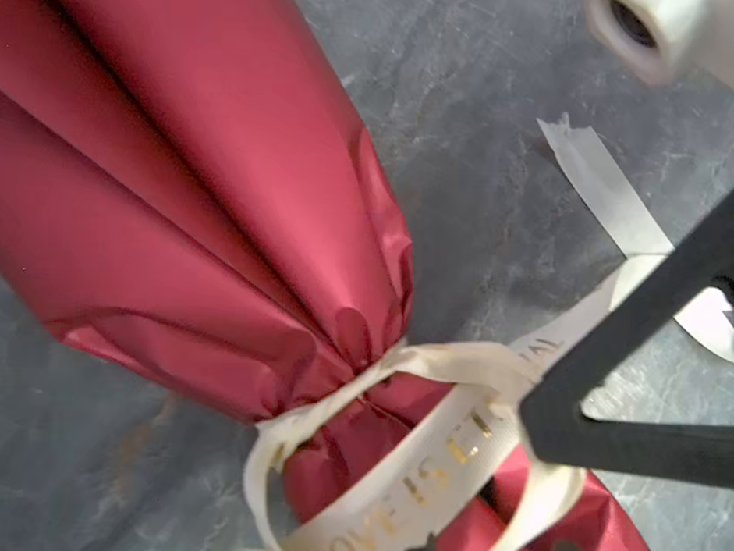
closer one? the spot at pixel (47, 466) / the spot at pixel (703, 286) the spot at pixel (703, 286)
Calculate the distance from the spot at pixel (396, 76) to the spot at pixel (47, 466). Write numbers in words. eight inches
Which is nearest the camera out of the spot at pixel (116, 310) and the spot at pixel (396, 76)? the spot at pixel (116, 310)
